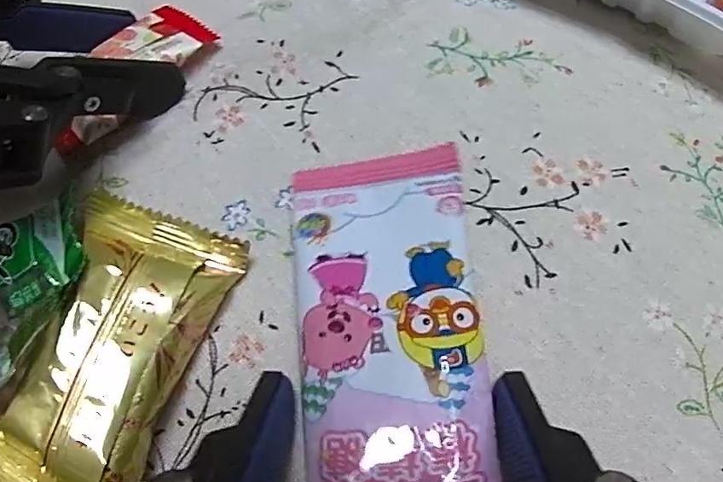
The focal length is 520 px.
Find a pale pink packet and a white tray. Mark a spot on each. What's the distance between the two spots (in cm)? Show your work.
Pale pink packet: pixel (400, 445), depth ~ 11.3 cm
White tray: pixel (694, 22), depth ~ 15.8 cm
Difference across the image ~ 17.1 cm
Depth difference = 15.8 - 11.3 = 4.5 cm
Total distance = sqrt(difference across the image**2 + depth difference**2) = sqrt(17.1**2 + 4.5**2) = 17.7 cm
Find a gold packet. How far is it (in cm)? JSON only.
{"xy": [69, 445], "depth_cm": 10.1}
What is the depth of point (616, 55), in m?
0.176
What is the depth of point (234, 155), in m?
0.156
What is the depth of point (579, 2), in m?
0.189
